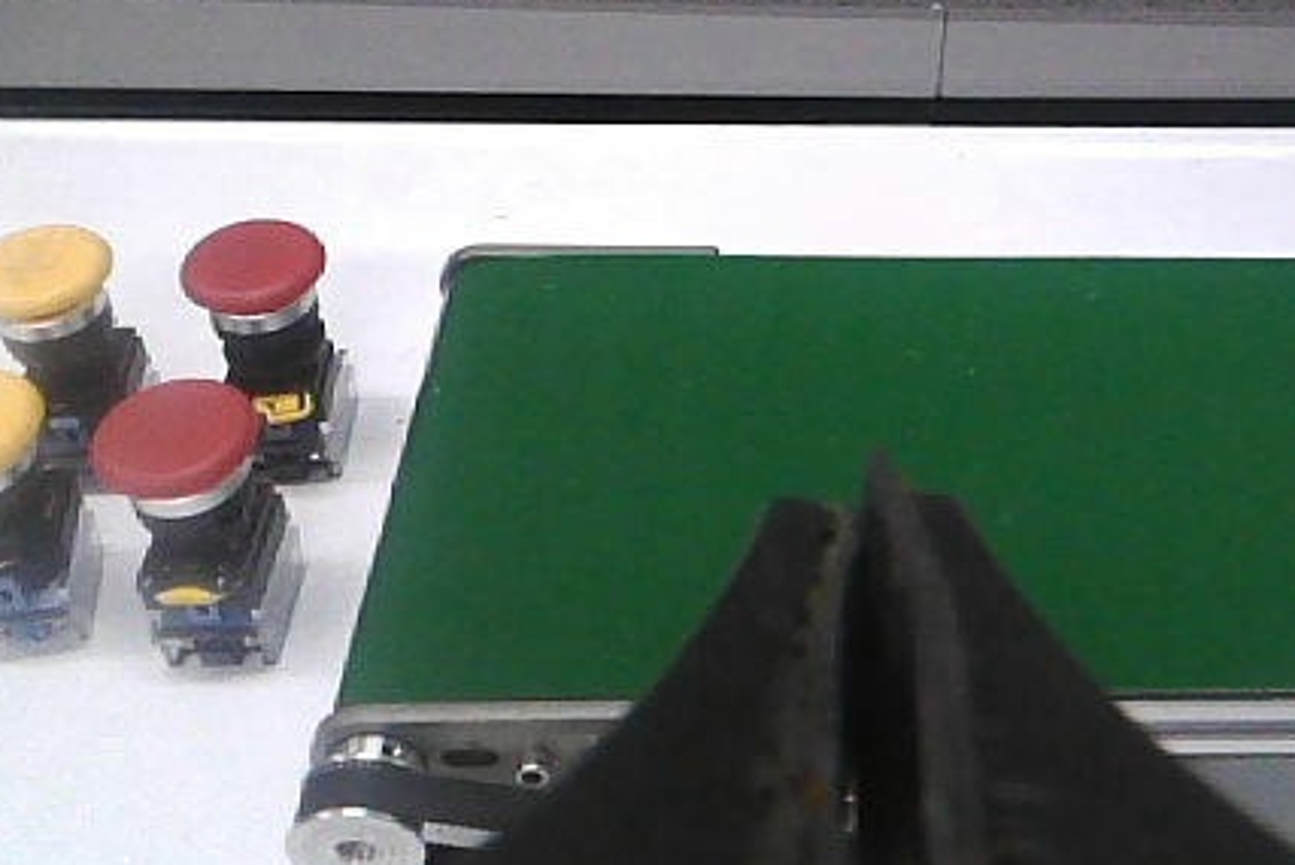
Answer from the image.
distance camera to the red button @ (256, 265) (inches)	16.4
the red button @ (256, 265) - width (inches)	1.5
